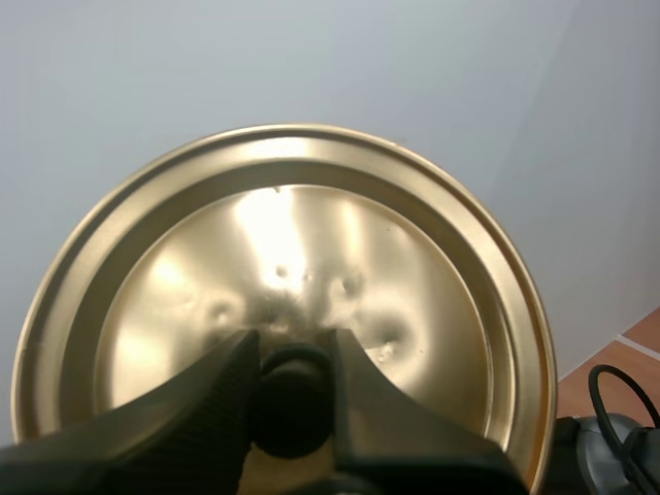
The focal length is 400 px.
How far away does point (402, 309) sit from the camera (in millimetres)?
146

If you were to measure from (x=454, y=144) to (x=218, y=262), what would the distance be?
0.403 m

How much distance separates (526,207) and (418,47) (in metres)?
0.252

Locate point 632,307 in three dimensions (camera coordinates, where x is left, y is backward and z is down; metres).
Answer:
(-0.481, -0.647, 0.100)

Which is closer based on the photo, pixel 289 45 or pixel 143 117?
pixel 143 117

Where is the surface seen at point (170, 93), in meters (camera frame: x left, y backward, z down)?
(0.157, -0.376, -0.145)

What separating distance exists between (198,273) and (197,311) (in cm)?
1.4

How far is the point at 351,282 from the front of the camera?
0.146m

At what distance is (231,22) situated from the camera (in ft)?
1.245

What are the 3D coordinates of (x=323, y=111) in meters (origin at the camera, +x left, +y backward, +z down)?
(0.015, -0.425, -0.143)

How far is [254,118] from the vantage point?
0.405 m

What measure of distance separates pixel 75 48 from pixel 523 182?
51.0 centimetres

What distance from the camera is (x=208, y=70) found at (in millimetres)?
382

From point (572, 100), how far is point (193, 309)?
1.842ft

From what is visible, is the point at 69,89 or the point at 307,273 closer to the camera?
the point at 307,273

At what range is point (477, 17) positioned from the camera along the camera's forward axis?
17.92 inches

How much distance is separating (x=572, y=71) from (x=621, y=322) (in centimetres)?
40.8

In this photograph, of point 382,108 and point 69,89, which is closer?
point 69,89

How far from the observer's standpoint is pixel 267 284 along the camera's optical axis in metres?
0.143

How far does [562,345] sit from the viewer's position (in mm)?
618

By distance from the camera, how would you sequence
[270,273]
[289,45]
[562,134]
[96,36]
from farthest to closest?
[562,134], [289,45], [96,36], [270,273]

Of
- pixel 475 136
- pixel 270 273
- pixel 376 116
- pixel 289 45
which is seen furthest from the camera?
pixel 475 136

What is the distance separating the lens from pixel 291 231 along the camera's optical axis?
146mm
